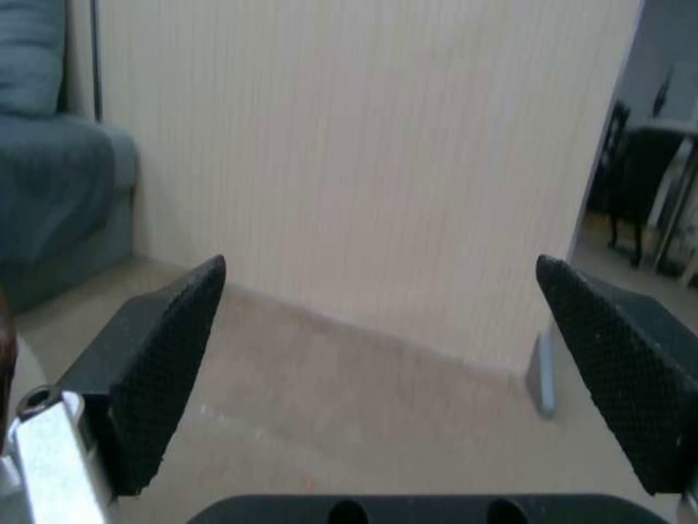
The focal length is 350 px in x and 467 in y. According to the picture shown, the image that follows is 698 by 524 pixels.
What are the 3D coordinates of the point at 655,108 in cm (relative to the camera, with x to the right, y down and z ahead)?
(289.4, -109.6, 333.3)

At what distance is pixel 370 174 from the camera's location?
953mm

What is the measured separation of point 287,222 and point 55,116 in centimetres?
65.3

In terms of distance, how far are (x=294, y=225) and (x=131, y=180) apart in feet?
1.596

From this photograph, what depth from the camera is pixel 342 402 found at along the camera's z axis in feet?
2.584

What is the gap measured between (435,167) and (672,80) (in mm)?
3689

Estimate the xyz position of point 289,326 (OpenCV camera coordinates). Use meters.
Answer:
(-0.169, 0.132, 0.979)

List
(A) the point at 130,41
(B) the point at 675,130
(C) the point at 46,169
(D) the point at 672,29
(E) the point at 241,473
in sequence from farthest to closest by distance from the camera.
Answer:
1. (D) the point at 672,29
2. (B) the point at 675,130
3. (A) the point at 130,41
4. (C) the point at 46,169
5. (E) the point at 241,473

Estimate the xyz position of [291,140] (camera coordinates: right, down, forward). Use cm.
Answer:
(-16.1, -25.0, 96.4)

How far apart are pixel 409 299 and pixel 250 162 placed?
0.536 m

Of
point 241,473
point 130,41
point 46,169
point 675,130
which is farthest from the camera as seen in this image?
point 675,130

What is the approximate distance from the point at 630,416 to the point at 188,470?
0.634m

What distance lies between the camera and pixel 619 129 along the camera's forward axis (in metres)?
2.874

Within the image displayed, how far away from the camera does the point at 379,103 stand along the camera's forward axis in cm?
91.0

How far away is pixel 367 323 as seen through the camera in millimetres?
1051

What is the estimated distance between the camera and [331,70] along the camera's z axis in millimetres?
911

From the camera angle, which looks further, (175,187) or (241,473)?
(175,187)

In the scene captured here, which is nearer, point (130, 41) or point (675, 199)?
point (130, 41)

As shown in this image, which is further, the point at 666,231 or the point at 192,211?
the point at 666,231

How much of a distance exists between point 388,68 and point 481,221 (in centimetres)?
38.4

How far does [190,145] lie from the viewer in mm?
1011

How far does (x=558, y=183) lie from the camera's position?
35.11 inches

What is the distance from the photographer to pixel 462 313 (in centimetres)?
100.3
